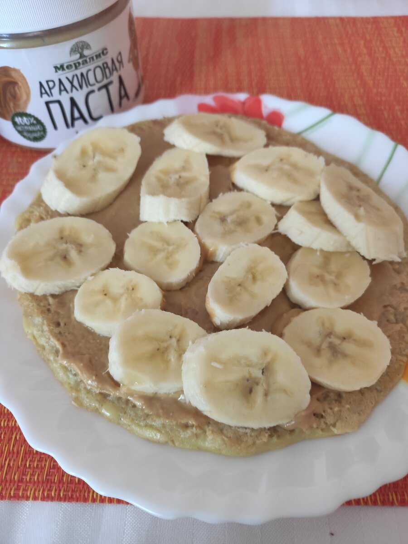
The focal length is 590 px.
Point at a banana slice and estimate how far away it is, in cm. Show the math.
Position in the image: (245, 378)
Endpoints: (182, 365), (308, 392)
Size in the image = √((308 − 182)² + (392 − 365)²) = 129 px
Physical size ≈ 4.5 cm
Distance = focal length × physical size ÷ size in the image = 590 × 4.5 ÷ 129 = 20.6 cm
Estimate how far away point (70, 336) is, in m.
0.235
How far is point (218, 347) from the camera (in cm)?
20.8
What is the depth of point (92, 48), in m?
0.271
